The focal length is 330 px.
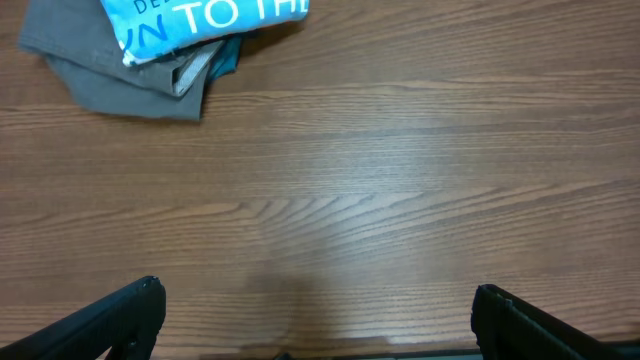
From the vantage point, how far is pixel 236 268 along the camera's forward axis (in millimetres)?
434

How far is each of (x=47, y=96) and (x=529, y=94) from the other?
70.5 cm

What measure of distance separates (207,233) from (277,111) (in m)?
0.196

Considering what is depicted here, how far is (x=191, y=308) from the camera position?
0.427m

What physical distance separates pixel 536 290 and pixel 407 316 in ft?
0.569

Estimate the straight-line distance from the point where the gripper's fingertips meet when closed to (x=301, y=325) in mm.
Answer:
361

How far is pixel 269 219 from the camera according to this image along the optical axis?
443 mm

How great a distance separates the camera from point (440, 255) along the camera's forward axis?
1.416ft

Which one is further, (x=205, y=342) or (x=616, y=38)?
(x=616, y=38)

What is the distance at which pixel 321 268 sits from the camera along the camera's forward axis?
0.432m

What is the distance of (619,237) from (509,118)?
0.698 feet

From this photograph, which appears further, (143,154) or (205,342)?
(143,154)

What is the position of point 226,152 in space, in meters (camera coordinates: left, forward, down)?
(0.134, 0.459, -0.040)

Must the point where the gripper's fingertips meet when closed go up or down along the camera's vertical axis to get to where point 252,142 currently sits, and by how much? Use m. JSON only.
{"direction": "up", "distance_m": 0.088}

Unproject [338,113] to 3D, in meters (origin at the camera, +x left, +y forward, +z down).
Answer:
(-0.024, 0.465, -0.096)

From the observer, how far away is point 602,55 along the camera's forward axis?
0.472 meters

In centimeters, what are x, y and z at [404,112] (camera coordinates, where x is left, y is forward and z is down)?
(-11.8, 46.3, -9.8)

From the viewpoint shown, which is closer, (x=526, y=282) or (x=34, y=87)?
(x=526, y=282)

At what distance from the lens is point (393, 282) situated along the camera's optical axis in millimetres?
427

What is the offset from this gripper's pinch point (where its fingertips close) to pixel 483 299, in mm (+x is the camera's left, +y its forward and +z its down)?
(-46, -5, 0)

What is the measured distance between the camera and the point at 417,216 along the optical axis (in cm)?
44.0

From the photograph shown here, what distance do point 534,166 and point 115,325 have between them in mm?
510

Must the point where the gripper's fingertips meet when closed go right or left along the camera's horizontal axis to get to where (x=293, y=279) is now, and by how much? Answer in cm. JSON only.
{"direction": "left", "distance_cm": 3.6}

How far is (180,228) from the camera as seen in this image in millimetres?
443

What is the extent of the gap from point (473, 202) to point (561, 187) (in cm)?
12.5
